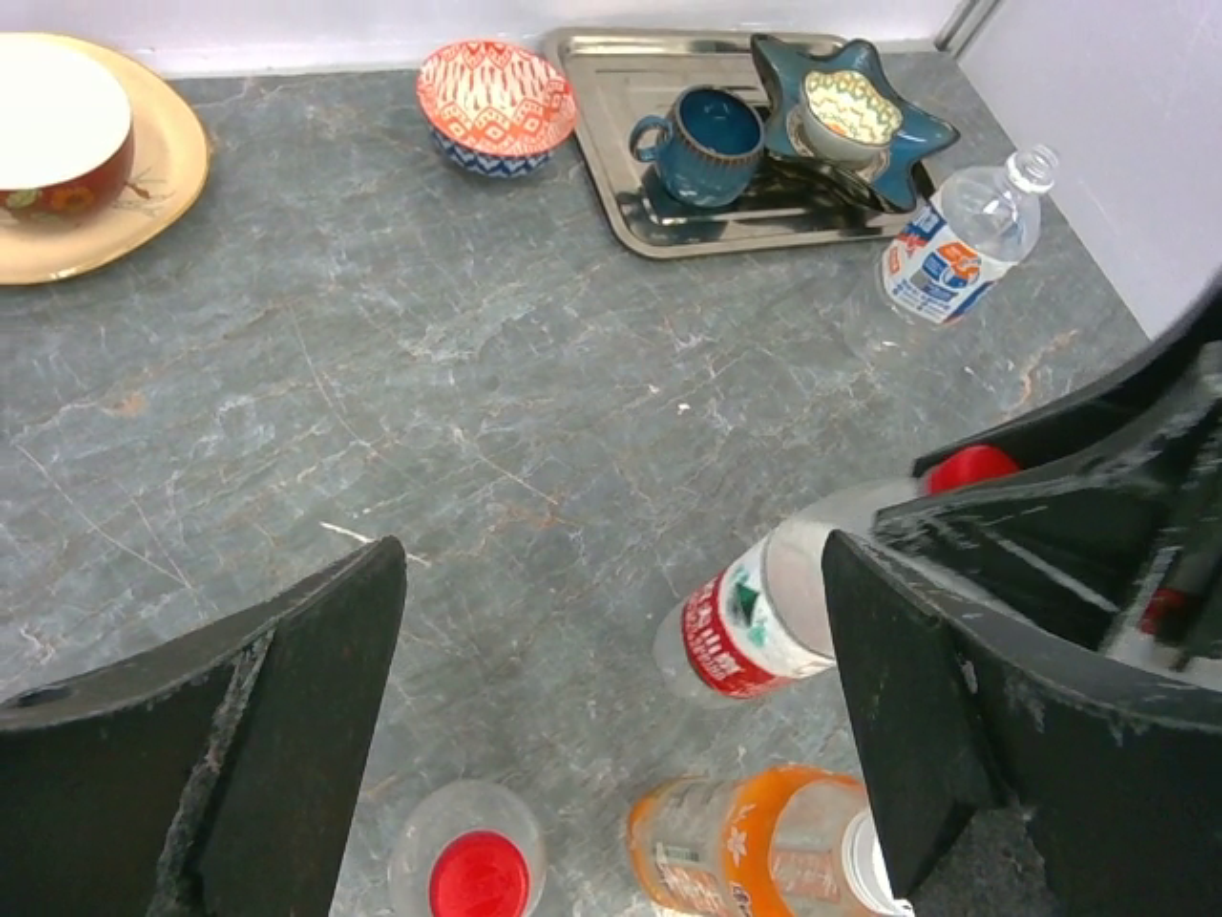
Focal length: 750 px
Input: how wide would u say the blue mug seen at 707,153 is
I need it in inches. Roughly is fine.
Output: roughly 4 inches
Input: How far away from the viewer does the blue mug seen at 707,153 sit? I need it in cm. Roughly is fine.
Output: roughly 56 centimetres
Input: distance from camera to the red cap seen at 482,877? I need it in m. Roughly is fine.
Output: roughly 0.23 metres
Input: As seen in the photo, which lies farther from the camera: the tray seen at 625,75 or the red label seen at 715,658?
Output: the tray
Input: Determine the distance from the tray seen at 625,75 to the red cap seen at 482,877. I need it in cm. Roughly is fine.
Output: roughly 65 centimetres
